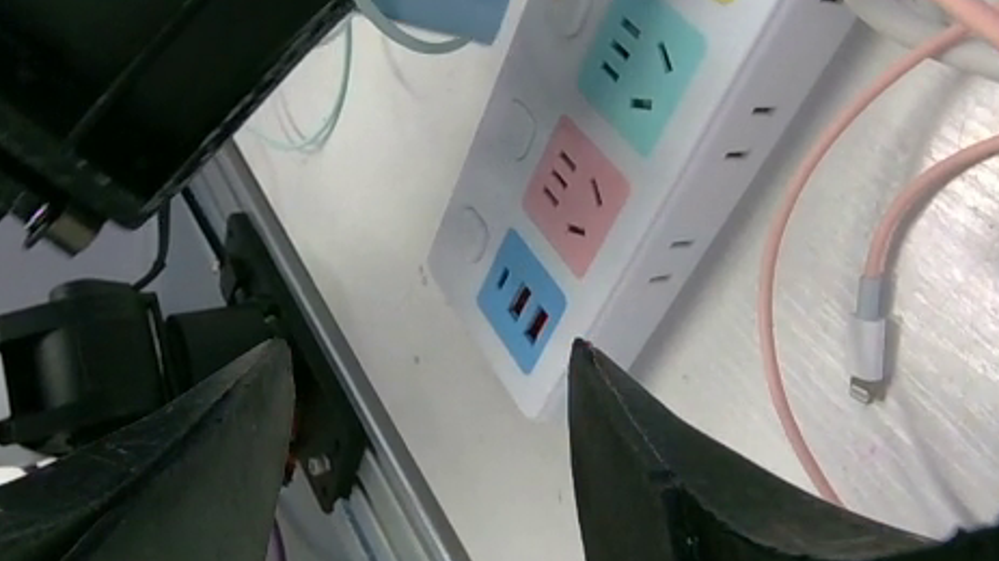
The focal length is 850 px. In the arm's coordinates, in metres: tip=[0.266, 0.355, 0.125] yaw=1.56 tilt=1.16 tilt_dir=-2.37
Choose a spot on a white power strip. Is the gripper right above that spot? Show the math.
White power strip: pixel (652, 78)
Spot straight below the gripper: (823, 293)
Gap right in the picture: about -0.030 m
Gap up in the picture: about 0.052 m
Picture right, in the arm's axes = (cos(yaw), sin(yaw)) = (cos(1.56), sin(1.56)) = (0.011, 1.000)
Picture up, in the arm's axes = (-sin(yaw), cos(yaw)) = (-1.000, 0.011)
Move = gap right * picture right + gap up * picture up = -0.030 * (0.011, 1.000) + 0.052 * (-1.000, 0.011) = (-0.052, -0.029) m
Goal = tip + move = (0.266, 0.355) + (-0.052, -0.029) = (0.214, 0.326) m
Length of the move = sqrt((-0.052)^2 + (-0.029)^2) = 0.060 m
Lined up (within 0.02 m)? 0.060 >= 0.02, so no
